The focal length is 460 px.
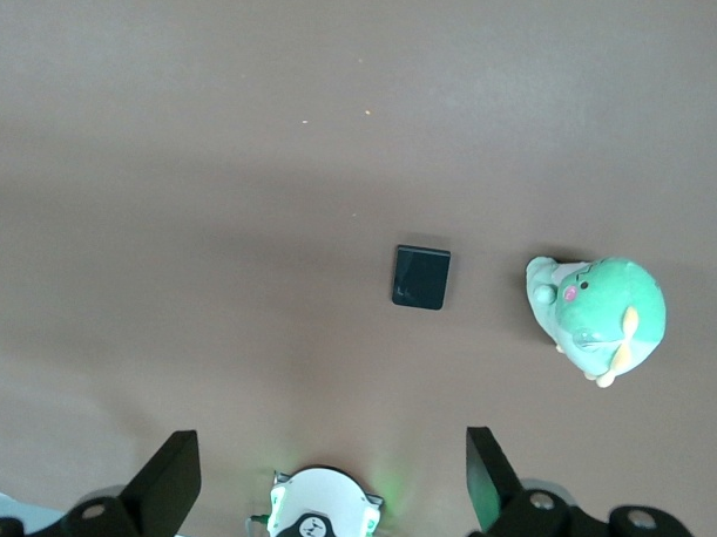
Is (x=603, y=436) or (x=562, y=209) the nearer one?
(x=562, y=209)

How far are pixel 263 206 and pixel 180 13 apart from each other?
10.40 inches

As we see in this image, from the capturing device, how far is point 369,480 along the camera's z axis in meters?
0.746

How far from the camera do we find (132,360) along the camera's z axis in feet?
2.462

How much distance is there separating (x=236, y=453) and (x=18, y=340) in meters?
0.422

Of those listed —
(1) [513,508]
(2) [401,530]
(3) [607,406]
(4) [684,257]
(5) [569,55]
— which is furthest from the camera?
(2) [401,530]

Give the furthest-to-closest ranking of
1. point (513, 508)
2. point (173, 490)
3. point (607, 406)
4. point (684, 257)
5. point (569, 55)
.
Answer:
point (607, 406) → point (684, 257) → point (569, 55) → point (173, 490) → point (513, 508)

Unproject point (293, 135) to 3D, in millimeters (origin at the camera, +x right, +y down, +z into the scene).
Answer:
(-85, -176, 601)

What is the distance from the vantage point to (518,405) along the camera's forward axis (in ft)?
2.179

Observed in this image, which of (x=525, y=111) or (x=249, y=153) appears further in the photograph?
(x=249, y=153)

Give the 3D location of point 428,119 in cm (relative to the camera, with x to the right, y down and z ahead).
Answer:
(8.8, -18.8, 56.8)

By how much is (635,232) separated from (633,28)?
23.7 centimetres

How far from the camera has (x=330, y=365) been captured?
0.694m

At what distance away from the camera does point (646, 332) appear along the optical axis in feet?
1.391

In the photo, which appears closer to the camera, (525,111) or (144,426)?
(525,111)

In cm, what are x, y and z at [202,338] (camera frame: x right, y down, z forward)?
(-24.6, 11.0, 71.6)

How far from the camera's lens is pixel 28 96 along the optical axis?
0.642 meters

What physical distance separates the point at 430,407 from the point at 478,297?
0.191 meters

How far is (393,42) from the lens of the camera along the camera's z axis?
549 millimetres

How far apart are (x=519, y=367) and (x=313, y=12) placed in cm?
54.6

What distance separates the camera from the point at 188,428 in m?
0.774

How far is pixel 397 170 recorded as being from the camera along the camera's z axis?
59.3 cm

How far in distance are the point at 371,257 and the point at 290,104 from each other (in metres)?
0.228
